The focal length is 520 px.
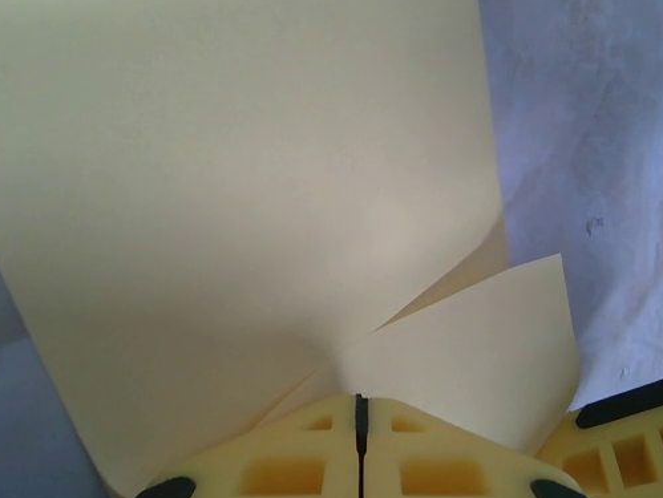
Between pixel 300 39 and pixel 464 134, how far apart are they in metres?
0.049

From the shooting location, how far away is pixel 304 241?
0.090 meters

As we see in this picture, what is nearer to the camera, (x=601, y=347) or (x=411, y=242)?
(x=411, y=242)

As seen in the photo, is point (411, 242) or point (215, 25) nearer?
point (215, 25)

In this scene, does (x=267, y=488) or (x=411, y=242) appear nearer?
(x=267, y=488)

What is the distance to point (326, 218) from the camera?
0.302ft

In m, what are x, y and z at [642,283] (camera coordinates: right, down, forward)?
(0.129, 0.014, 0.209)

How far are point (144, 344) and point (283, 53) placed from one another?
1.94 inches

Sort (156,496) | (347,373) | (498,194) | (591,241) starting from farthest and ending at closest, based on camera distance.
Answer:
(591,241), (498,194), (347,373), (156,496)

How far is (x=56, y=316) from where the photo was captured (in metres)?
0.065

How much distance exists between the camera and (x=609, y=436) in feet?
0.398

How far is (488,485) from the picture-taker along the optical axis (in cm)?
6.4

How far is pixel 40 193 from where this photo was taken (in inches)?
2.47

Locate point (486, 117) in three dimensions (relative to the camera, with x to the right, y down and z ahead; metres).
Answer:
(0.038, -0.032, 0.124)

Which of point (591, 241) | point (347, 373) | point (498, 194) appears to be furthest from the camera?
point (591, 241)

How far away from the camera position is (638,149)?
19.6cm

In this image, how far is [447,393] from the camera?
119 mm

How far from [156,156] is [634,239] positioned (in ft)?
0.631

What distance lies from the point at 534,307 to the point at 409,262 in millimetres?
56

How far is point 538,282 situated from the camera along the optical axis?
14.6 centimetres

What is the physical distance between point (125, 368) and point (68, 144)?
3.0 centimetres

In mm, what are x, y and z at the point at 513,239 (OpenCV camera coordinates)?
(48, -2, 137)
